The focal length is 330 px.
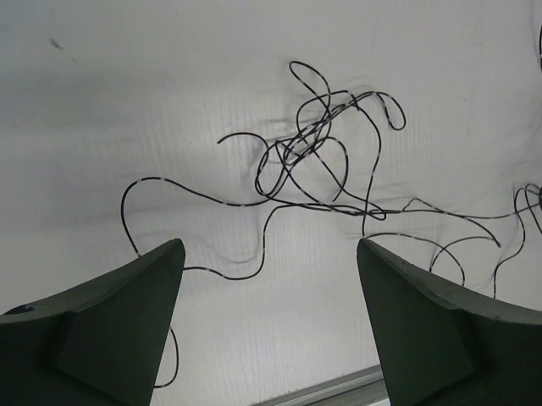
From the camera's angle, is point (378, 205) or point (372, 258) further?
point (378, 205)

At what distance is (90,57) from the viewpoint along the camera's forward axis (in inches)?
7.47

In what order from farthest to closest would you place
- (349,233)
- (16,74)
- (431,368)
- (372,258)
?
(349,233), (16,74), (372,258), (431,368)

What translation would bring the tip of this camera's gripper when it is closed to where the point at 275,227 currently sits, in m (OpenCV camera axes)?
(0.013, -0.005, 0.091)

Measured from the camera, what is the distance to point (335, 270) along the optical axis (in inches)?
10.28

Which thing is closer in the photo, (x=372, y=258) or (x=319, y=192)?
(x=372, y=258)

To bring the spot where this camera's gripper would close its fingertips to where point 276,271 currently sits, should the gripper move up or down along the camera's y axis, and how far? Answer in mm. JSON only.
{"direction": "down", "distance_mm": 29}

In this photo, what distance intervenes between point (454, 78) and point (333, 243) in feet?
0.54

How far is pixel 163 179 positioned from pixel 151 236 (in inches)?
1.53

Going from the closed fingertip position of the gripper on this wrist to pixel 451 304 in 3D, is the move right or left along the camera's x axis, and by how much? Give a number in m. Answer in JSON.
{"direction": "right", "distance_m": 0.046}

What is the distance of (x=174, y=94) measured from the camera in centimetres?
20.5

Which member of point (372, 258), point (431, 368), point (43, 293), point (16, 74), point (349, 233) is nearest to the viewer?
point (431, 368)

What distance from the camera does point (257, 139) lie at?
0.22m

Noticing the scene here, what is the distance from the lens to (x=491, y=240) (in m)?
0.30

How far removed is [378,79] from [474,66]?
9.0 cm

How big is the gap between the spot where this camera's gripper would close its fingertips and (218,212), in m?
0.08

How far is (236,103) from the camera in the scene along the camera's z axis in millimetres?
216

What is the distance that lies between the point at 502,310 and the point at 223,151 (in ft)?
0.59

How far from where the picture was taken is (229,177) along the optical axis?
225 mm

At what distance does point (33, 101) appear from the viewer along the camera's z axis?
7.38 inches

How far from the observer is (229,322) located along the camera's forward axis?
0.813 feet

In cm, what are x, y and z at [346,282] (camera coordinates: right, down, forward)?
(7.1, 5.9, 26.6)

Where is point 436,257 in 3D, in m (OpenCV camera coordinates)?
(0.156, 0.041, 0.283)

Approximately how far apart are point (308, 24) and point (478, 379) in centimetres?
22.1

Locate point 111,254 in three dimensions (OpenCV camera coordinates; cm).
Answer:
(-9.7, 2.8, 21.5)

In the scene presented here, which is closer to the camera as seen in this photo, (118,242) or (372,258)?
(372,258)

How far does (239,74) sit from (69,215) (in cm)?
13.8
